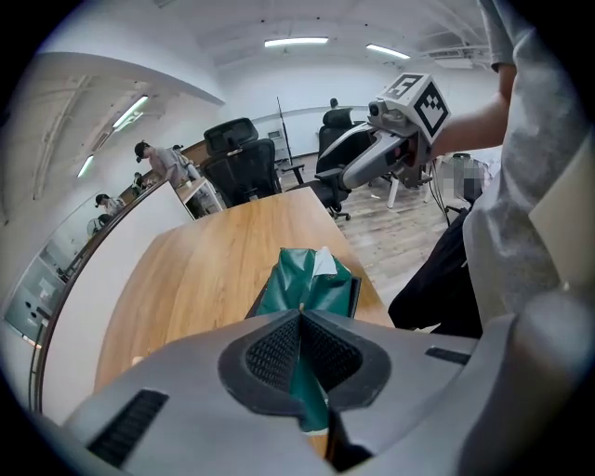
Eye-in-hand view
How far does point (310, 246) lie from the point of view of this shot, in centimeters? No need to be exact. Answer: It's about 39 cm away.
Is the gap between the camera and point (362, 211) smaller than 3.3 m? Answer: yes
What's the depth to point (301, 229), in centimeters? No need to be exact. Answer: That's 46 cm.
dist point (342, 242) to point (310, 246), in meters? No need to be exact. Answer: Roughly 0.09 m.
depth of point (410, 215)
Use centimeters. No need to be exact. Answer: 150 cm.
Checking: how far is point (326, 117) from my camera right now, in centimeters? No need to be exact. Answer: Somewhere near 108 cm.
